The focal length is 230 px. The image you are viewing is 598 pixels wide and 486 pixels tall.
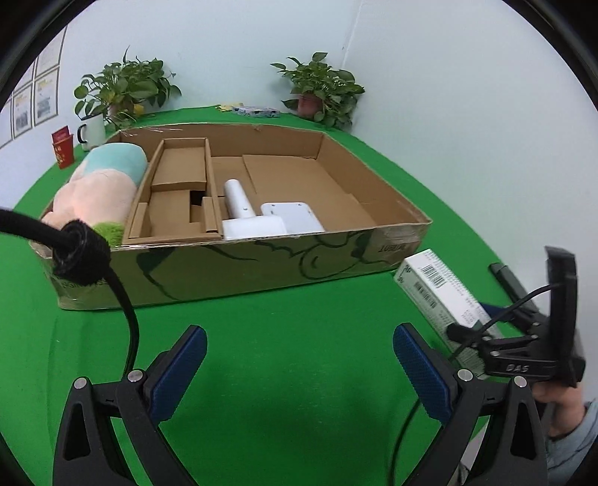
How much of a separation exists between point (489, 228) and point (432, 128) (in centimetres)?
42.8

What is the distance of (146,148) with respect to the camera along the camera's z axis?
1.217 ft

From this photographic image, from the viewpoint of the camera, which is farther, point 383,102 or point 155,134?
point 383,102

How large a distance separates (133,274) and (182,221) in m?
0.094

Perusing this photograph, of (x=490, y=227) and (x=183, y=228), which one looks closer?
(x=183, y=228)

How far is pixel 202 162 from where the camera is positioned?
32.2 cm

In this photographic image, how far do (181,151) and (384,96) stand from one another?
0.973 m

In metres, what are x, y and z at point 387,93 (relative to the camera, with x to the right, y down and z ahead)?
(0.418, -0.755, 0.818)

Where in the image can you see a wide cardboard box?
[232, 269]

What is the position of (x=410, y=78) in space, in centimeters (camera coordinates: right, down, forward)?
(48.1, -75.9, 68.0)

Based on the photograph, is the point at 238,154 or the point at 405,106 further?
the point at 405,106

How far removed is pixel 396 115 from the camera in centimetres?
81.1

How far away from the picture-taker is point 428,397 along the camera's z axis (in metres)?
0.063

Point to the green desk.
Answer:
[284, 337]

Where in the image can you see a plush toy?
(101,187)

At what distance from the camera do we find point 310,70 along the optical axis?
97.5 cm

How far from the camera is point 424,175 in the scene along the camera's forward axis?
74.8cm

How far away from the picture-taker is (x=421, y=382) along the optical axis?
0.071 m

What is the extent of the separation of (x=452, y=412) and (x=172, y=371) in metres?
0.093

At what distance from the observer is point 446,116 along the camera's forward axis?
1.940ft
